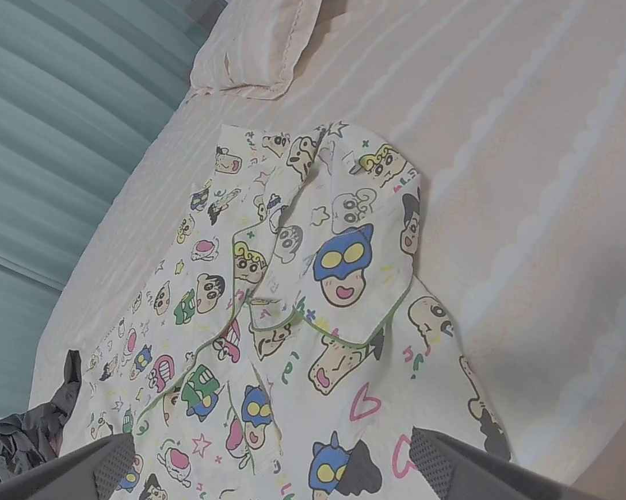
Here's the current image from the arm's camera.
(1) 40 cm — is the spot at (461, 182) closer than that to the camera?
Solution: yes
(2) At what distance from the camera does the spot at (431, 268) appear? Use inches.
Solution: 7.8 in
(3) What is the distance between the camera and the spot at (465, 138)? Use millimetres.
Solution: 234 mm
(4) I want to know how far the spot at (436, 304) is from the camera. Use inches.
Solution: 7.0 in
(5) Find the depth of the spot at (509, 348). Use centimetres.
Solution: 14.9 cm
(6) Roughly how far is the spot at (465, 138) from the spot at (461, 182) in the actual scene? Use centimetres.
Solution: 4.7 cm
